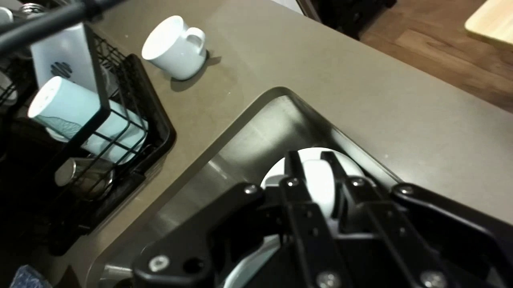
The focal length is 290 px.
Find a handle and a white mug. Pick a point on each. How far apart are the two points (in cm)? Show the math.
Handle: at (194, 34), depth ≈ 45.0 cm
White mug: at (173, 47), depth ≈ 45.4 cm
Difference in the image plane ≈ 3.8 cm
Depth difference = 45.4 − 45.0 = 0.4 cm
Straight-line distance = √(difference in the image plane² + depth difference²) = √(3.8² + 0.4²) = 3.8 cm
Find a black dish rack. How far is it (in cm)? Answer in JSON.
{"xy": [57, 216], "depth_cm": 47.1}
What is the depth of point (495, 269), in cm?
9.2
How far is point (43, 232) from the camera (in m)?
0.470
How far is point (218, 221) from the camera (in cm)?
10.1
